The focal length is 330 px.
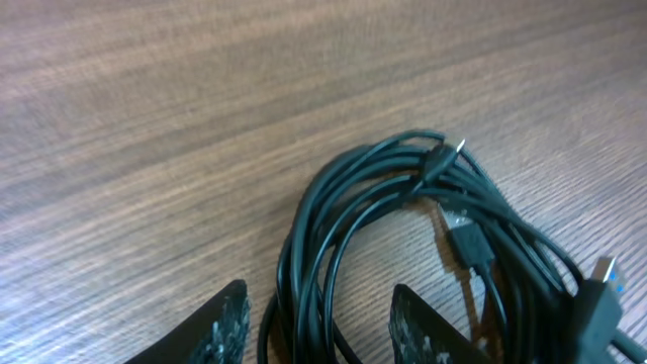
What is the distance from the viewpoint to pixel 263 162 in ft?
0.464

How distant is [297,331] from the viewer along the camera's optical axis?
10.5cm

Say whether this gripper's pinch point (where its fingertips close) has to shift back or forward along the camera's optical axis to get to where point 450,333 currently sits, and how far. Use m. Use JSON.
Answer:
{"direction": "back", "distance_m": 0.031}

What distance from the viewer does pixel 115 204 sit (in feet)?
0.407

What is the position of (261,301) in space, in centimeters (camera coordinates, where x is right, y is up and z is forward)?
(-2.3, -4.3, 11.8)

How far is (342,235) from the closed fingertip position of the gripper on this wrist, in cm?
3.3

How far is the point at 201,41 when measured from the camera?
165 millimetres

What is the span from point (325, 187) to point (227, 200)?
3.9 cm

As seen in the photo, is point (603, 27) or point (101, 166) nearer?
point (101, 166)

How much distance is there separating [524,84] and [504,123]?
0.121 ft

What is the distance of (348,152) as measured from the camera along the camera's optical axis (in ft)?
0.493

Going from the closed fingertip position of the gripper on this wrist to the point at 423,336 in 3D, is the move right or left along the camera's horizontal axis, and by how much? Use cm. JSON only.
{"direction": "right", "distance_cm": 2.2}

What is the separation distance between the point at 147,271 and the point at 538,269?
146 mm

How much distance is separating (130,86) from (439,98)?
15.1cm

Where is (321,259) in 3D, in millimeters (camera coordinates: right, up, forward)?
(-1, -29, 126)

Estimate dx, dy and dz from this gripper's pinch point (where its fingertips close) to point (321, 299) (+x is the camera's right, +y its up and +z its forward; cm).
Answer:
(0.0, -0.7, 1.8)

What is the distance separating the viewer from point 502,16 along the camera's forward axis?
0.215 meters

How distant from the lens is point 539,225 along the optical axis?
15.0cm

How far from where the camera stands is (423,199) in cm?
14.6

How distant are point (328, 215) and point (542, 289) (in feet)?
0.278

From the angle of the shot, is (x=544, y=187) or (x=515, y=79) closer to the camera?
(x=544, y=187)

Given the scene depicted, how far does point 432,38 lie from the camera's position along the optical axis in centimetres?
19.4

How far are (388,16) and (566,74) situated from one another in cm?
11.6

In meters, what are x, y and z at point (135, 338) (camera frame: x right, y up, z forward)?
(-0.062, -0.051, 0.107)

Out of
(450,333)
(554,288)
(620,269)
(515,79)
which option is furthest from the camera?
(515,79)

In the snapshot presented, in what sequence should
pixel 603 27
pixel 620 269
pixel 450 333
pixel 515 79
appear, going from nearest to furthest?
pixel 450 333, pixel 620 269, pixel 515 79, pixel 603 27

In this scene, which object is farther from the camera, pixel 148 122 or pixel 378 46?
pixel 378 46
